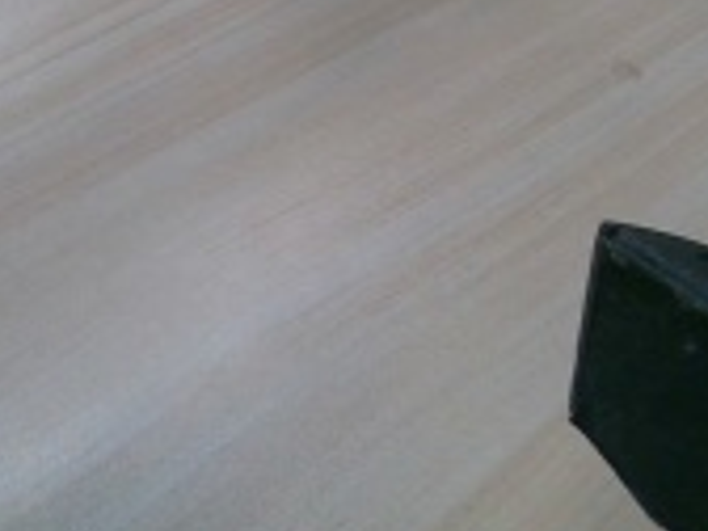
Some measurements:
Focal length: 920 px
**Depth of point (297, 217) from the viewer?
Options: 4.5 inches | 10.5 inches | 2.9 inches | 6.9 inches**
6.9 inches

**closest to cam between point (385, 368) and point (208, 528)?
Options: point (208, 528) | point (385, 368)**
point (208, 528)

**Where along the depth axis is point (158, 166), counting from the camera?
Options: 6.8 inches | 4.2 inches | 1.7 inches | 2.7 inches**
6.8 inches

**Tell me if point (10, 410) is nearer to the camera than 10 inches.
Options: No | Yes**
Yes

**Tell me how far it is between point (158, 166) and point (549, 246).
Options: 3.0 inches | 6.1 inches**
3.0 inches

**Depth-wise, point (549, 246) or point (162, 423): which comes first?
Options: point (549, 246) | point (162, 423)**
point (162, 423)

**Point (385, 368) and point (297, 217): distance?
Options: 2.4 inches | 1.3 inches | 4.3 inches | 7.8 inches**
1.3 inches

